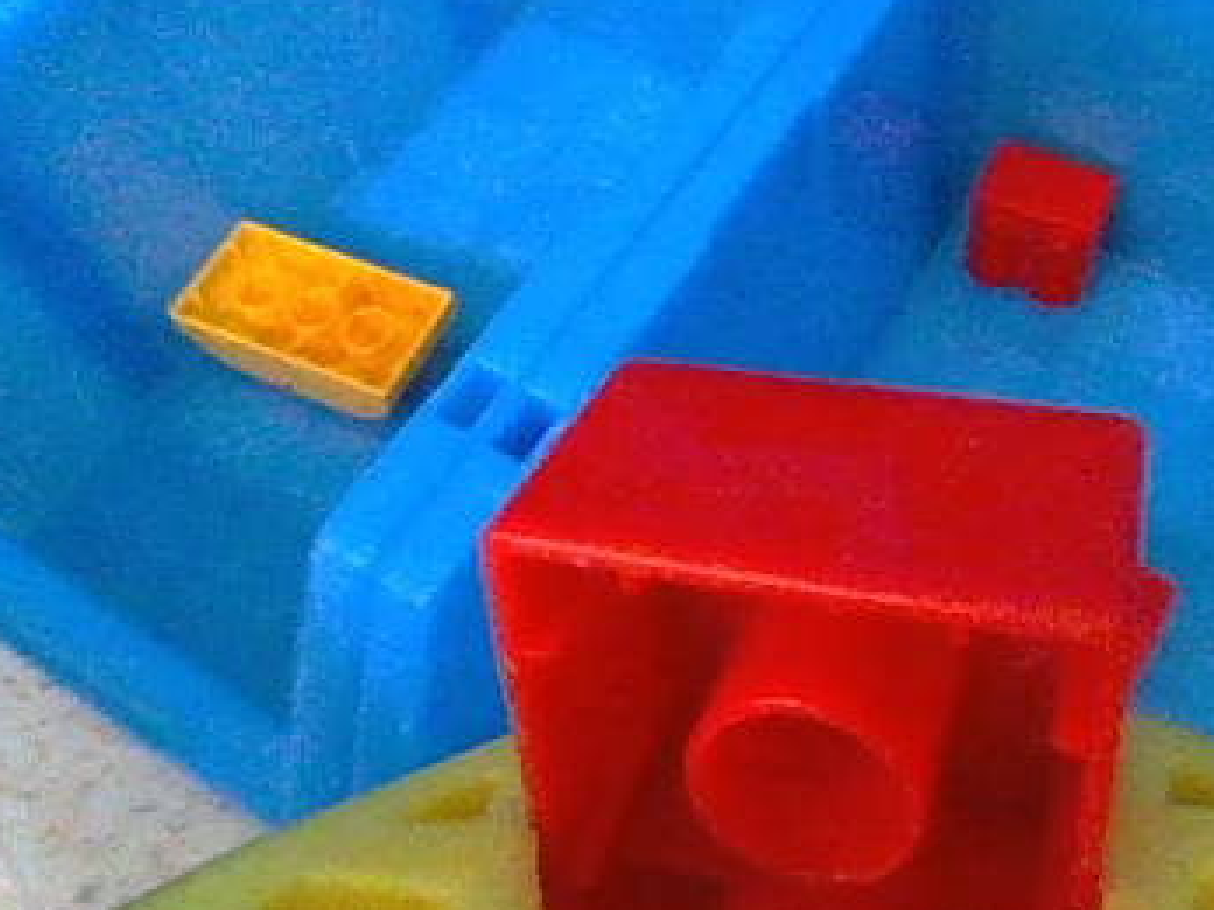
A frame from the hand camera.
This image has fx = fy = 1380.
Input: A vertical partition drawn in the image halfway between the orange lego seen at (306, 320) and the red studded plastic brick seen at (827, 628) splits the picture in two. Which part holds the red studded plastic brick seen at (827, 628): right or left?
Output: right
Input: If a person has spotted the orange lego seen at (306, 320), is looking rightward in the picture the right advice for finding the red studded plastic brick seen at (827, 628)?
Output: yes
